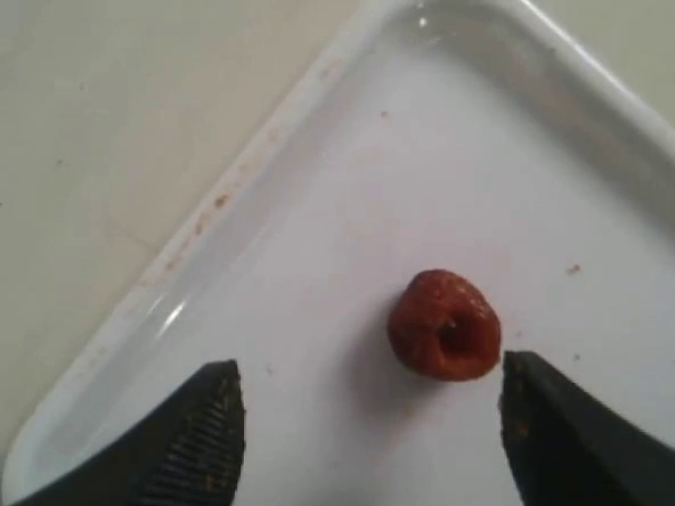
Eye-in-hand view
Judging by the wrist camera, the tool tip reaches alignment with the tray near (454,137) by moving up.
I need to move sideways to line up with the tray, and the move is one inch right.
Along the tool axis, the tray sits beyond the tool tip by two inches.
